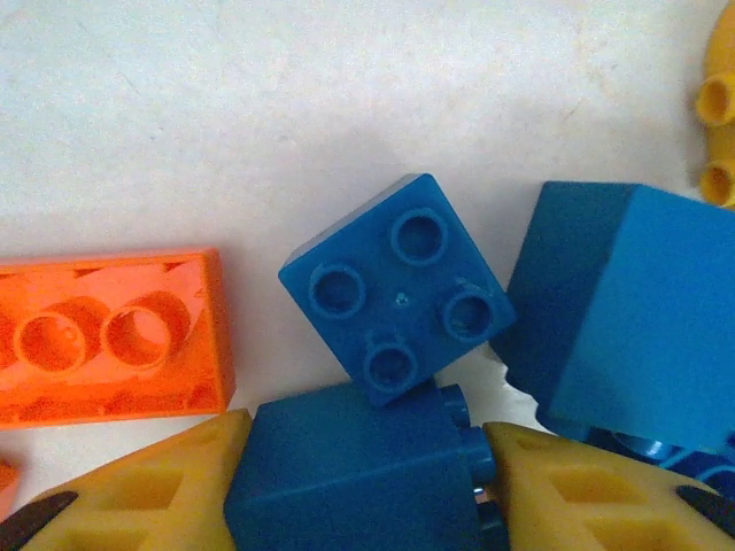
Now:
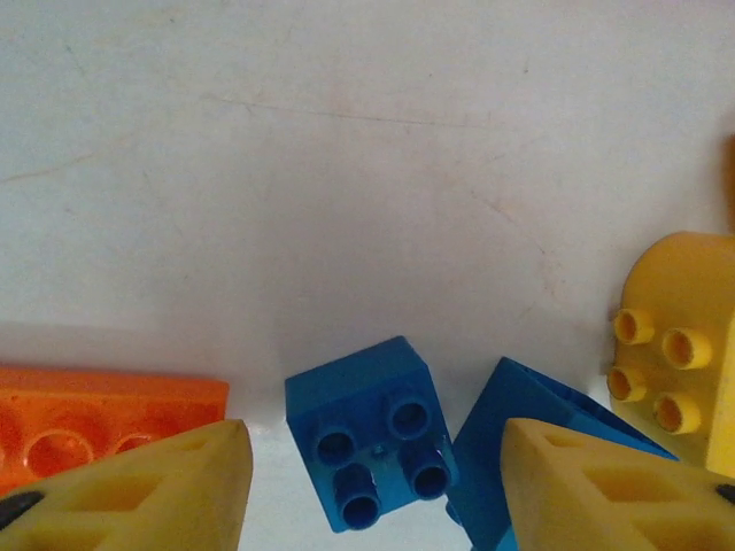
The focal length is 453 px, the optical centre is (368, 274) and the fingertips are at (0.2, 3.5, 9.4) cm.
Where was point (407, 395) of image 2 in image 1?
[410, 208]
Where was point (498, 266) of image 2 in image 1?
[520, 62]
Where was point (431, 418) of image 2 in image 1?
[448, 234]
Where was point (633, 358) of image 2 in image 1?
[732, 141]
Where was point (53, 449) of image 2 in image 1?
[44, 334]
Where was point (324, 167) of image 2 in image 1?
out of view
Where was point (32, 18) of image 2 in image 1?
out of view
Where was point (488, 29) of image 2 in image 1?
out of view
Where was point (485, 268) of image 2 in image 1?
[502, 67]
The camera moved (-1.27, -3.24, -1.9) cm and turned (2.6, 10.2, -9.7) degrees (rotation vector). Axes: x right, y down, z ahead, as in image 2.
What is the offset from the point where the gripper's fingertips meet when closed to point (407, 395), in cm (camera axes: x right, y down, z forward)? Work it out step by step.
Match in image 1: (410, 208)
Lens distortion: small
Without the rotation = (410, 208) rotated by (-2.6, -10.2, 9.7) degrees = (338, 230)
Parallax in y = 230 - 395 = -165 px
Pixels from centre = 230 - 274 = -44 px
Depth = (focal length * move down - pixels from centre * move ahead) / parallax = (453 * (-3.24) - (-44) * (-1.9)) / (-165) = (-1467.72 - 83.6) / (-165) = -1551.32 / (-165) = 9.4 cm
Right of the camera = (x - centre x) * depth / focal length = (407 - 368) * 9.4 / 453 = 0.8 cm
Down from the camera = (y - centre y) * depth / focal length = (395 - 274) * 9.4 / 453 = 2.5 cm
From the fingertips = (right, down, depth) - fingertips = (0.8, 2.5, 9.4) - (0.2, 3.5, 9.4) = (0.6, -1.0, 0.0) cm
Is that point where the fingertips would close? yes
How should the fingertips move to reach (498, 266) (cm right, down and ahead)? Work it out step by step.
Match in image 1: (520, 62)
Lens distortion: small
Without the rotation = (520, 62) rotated by (-2.6, -10.2, 9.7) degrees = (462, 116)
Parallax in y = 116 - 266 = -150 px
Pixels from centre = 116 - 274 = -158 px
Depth = (focal length * move down - pixels from centre * move ahead) / parallax = (453 * (-3.24) - (-158) * (-1.9)) / (-150) = (-1467.72 - 300.2) / (-150) = -1767.92 / (-150) = 11.8 cm
Right of the camera = (x - centre x) * depth / focal length = (498 - 368) * 11.8 / 453 = 3.4 cm
Down from the camera = (y - centre y) * depth / focal length = (266 - 274) * 11.8 / 453 = -0.2 cm
From the fingertips = (right, down, depth) - fingertips = (3.4, -0.2, 11.8) - (0.2, 3.5, 9.4) = (3.2, -3.7, 2.4) cm
Is that point where the fingertips would close? no
